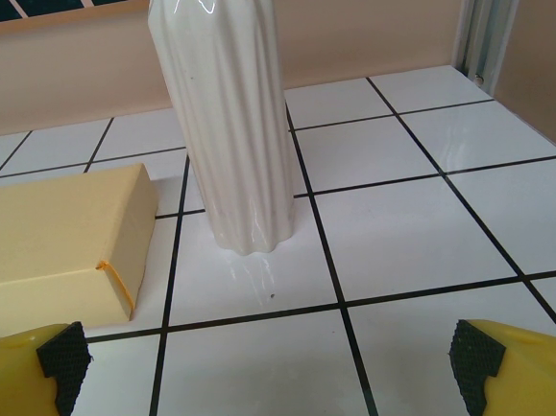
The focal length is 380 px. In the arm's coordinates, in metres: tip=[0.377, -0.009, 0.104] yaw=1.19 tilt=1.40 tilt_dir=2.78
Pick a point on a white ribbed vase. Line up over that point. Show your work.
White ribbed vase: at (227, 113)
Spot straight below the gripper: below the picture
Gap right in the picture ~ -0.016 m
Gap up in the picture ~ 0.116 m
Picture right, in the arm's axes = (cos(yaw), sin(yaw)) = (cos(1.19), sin(1.19)) = (0.372, 0.928)
Picture up, in the arm's axes = (-sin(yaw), cos(yaw)) = (-0.928, 0.372)
Move = gap right * picture right + gap up * picture up = -0.016 * (0.372, 0.928) + 0.116 * (-0.928, 0.372) = (-0.114, 0.028) m
Goal = tip + move = (0.377, -0.009) + (-0.114, 0.028) = (0.263, 0.019) m
Length of the move = sqrt((-0.114)**2 + 0.028**2) = 0.117 m
Lined up already (within 0.02 m)? 0.117 >= 0.02, so no
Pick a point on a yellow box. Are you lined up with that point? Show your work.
Yellow box: at (39, 247)
Spot straight below the gripper: below the picture
Gap right in the picture ~ -0.136 m
Gap up in the picture ~ 0.104 m
Picture right, in the arm's axes = (cos(yaw), sin(yaw)) = (cos(1.19), sin(1.19)) = (0.372, 0.928)
Picture up, in the arm's axes = (-sin(yaw), cos(yaw)) = (-0.928, 0.372)
Move = gap right * picture right + gap up * picture up = -0.136 * (0.372, 0.928) + 0.104 * (-0.928, 0.372) = (-0.147, -0.088) m
Goal = tip + move = (0.377, -0.009) + (-0.147, -0.088) = (0.230, -0.097) m
Length of the move = sqrt((-0.147)**2 + (-0.088)**2) = 0.171 m
Lined up (within 0.02 m)? 0.171 >= 0.02, so no
